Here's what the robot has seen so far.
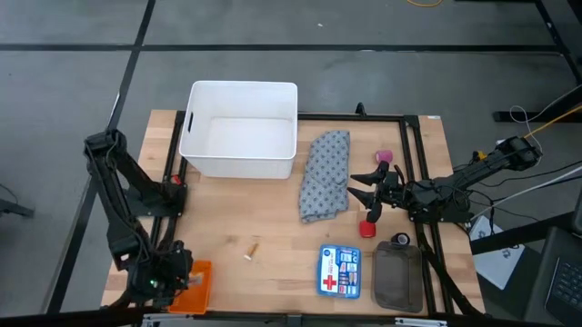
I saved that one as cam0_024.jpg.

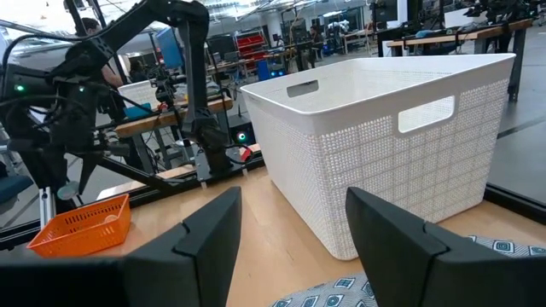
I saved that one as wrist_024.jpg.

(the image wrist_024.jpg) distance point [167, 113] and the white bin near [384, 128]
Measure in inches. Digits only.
71.4

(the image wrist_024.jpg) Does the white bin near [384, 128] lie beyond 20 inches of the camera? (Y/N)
N

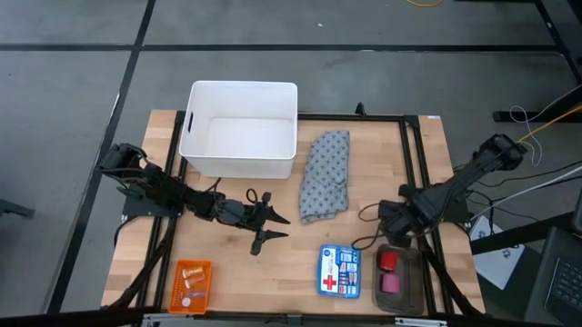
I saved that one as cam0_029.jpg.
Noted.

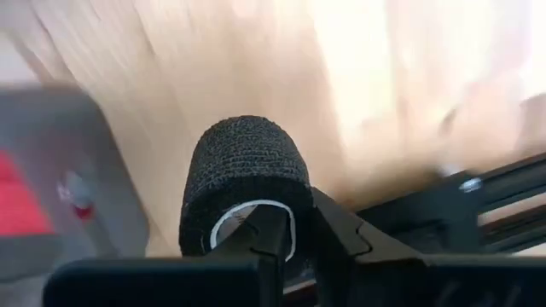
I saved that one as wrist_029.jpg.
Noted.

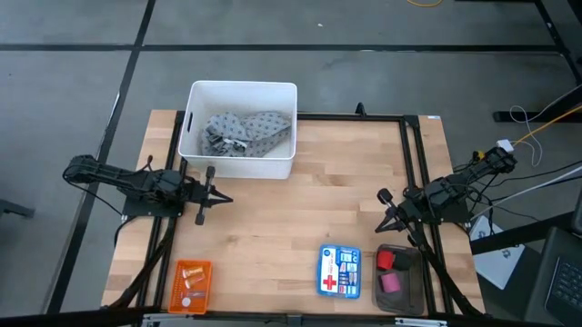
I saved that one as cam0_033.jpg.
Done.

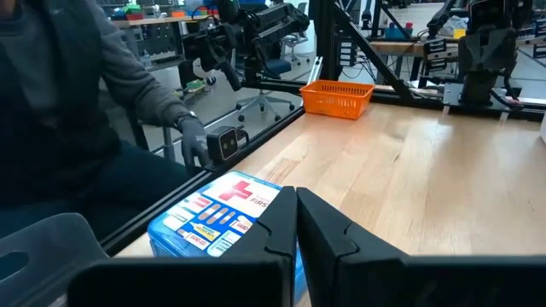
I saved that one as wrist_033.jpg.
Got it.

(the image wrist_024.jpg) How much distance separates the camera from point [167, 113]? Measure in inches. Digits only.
74.5

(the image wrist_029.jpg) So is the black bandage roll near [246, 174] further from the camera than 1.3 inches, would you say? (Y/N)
Y

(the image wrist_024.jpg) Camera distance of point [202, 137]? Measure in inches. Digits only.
26.4

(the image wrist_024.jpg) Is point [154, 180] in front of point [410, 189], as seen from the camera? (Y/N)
N

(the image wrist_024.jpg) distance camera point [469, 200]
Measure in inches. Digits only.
15.8

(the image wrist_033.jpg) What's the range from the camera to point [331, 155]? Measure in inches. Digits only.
18.7

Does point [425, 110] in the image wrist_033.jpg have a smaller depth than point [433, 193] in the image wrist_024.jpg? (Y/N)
N

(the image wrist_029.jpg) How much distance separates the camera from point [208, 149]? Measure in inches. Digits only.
3.8

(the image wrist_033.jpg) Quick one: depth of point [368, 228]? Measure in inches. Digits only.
12.3

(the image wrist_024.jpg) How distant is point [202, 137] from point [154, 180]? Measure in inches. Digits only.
6.1

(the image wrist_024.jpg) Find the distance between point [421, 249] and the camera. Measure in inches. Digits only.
2.4

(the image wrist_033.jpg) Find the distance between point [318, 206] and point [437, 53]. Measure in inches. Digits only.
21.3

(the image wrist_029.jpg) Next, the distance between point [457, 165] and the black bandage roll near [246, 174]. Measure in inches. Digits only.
7.5

